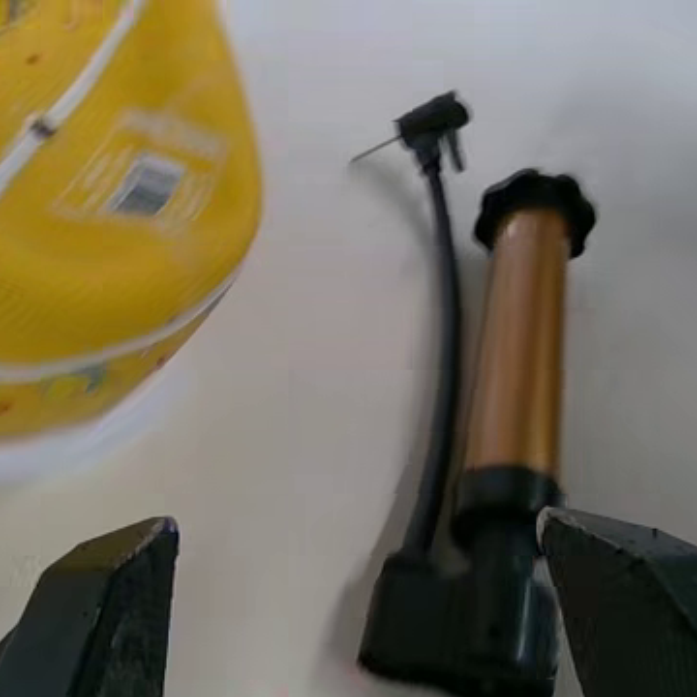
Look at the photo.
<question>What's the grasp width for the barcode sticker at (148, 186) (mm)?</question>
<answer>11 millimeters</answer>
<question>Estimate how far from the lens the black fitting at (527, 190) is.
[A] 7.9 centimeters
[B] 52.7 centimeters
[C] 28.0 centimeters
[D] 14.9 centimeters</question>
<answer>C</answer>
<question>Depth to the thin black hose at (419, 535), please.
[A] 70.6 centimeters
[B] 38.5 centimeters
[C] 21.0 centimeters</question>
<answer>C</answer>
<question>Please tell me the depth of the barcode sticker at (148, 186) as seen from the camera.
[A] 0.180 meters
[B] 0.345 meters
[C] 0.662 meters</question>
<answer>A</answer>
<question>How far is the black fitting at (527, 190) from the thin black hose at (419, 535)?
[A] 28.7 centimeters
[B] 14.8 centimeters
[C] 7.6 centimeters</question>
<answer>B</answer>
